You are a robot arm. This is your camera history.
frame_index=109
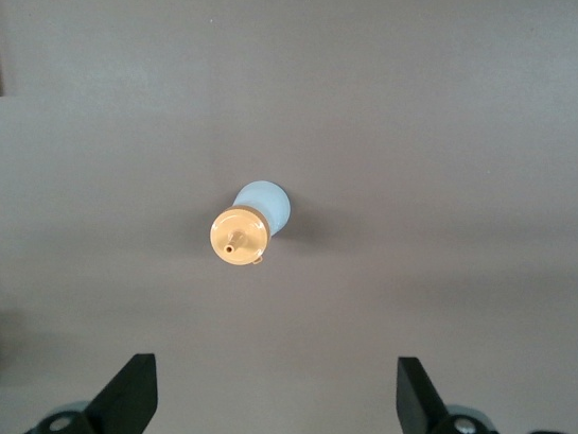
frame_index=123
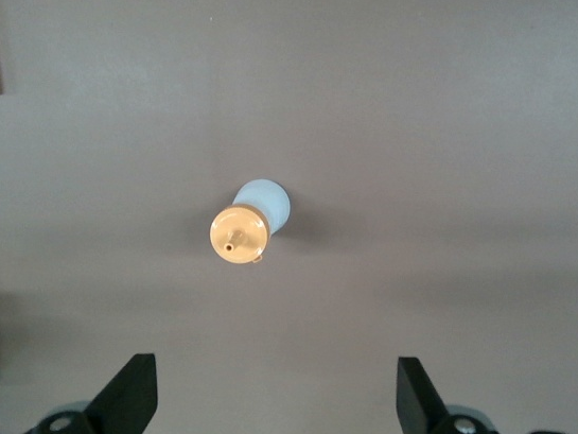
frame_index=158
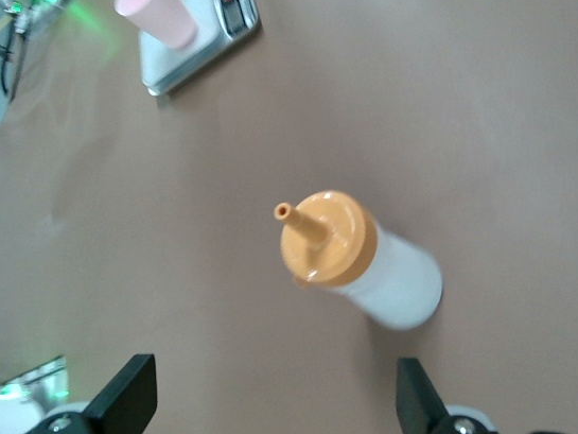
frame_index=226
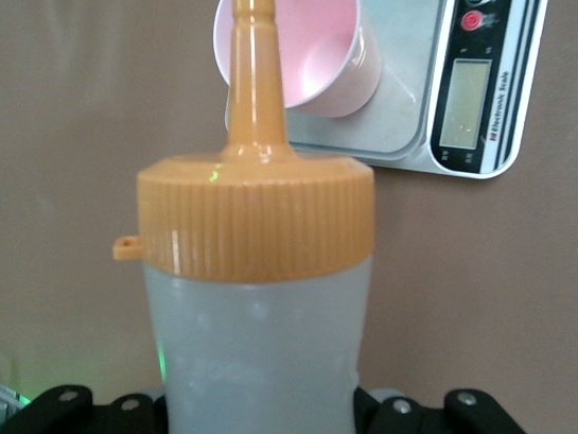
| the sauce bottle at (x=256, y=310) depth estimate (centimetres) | 7.3 |
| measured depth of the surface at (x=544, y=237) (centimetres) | 24.8 |
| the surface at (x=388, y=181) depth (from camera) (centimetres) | 29.1 |
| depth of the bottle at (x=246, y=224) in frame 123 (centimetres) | 37.4 |
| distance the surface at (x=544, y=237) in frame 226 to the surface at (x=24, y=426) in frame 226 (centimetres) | 27.0 |
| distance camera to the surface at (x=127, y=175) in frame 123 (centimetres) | 53.9 |
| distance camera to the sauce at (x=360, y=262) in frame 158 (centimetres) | 21.8 |
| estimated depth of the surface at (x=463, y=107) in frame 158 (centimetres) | 37.8 |
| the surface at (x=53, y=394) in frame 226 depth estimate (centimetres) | 10.5 |
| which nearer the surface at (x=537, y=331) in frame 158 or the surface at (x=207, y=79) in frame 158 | surface at (x=537, y=331) in frame 158 |
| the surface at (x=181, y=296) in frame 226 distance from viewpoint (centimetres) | 7.6 |
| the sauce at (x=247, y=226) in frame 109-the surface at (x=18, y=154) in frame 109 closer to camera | sauce at (x=247, y=226) in frame 109 |
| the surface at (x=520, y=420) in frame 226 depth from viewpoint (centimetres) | 25.6 |
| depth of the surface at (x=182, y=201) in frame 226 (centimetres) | 7.1 |
